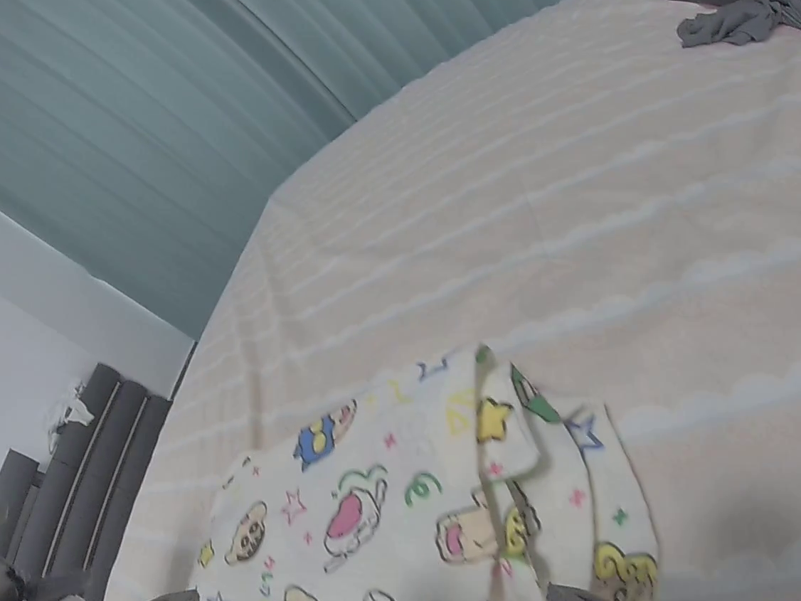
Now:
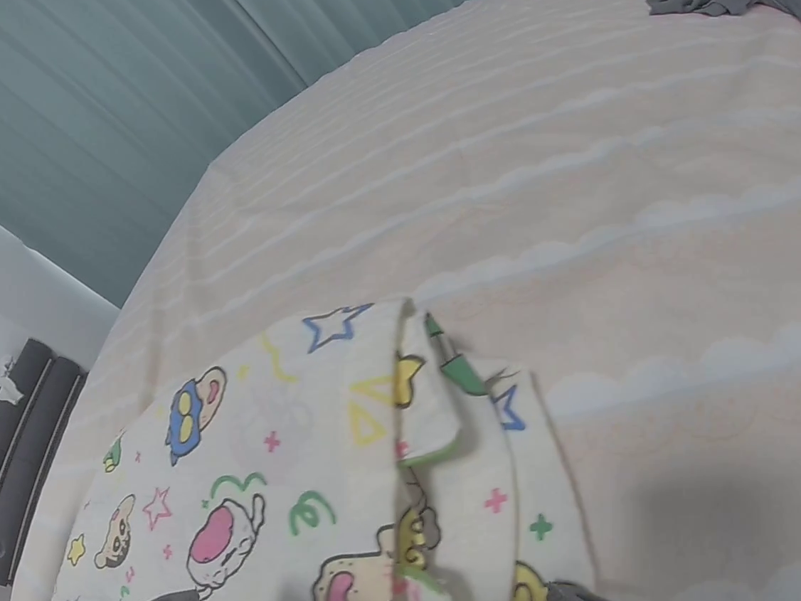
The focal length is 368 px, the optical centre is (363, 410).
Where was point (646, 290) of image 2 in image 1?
[692, 338]
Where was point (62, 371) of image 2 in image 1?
[130, 394]
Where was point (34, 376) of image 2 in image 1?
[103, 399]
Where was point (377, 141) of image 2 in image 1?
[448, 188]
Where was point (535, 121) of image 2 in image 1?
[593, 175]
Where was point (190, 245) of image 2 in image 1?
[270, 281]
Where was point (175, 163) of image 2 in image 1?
[233, 196]
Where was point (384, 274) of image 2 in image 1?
[478, 321]
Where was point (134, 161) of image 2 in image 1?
[193, 195]
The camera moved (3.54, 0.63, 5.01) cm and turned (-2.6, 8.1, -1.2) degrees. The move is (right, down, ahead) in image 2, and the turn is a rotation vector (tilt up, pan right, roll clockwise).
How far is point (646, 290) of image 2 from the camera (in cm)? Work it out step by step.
Match in image 1: (692, 338)
Lens distortion: too large to triangulate
Estimated depth ≈ 12.0 cm
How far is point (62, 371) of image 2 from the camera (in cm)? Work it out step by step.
Match in image 1: (130, 394)
Lens distortion: too large to triangulate
Estimated depth ≈ 163.7 cm
